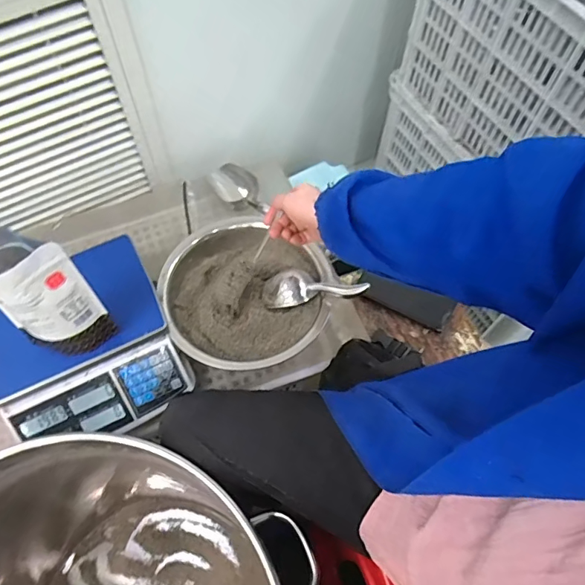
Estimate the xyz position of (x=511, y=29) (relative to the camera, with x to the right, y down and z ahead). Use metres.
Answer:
(0.352, -0.421, 0.859)

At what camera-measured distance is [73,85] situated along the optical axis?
0.852 metres

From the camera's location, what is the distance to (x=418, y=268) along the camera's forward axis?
0.539 metres

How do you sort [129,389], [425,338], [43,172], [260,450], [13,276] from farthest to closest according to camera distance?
[43,172], [425,338], [129,389], [260,450], [13,276]

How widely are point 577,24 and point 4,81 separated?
0.875 m

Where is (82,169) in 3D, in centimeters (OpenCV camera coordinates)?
(-43.9, -25.1, 99.9)

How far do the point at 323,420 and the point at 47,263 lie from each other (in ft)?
1.172

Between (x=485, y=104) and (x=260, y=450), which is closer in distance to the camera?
(x=260, y=450)

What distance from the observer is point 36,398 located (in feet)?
2.133

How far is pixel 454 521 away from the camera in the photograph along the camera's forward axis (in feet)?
1.391

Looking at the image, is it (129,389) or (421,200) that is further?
(129,389)

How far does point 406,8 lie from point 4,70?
30.57 inches

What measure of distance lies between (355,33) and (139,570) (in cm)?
126.8

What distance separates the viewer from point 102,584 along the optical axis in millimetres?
914

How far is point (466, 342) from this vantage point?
83.0 centimetres

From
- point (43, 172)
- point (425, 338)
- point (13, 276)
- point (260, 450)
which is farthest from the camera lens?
point (43, 172)

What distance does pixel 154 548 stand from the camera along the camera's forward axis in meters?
0.954

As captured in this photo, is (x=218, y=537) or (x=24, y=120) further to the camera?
(x=218, y=537)

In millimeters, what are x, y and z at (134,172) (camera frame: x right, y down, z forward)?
(-347, -259, 1057)

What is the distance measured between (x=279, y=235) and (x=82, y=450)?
16.28 inches

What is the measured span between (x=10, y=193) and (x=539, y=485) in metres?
1.016

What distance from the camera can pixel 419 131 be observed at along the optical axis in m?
1.144

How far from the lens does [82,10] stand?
30.25 inches
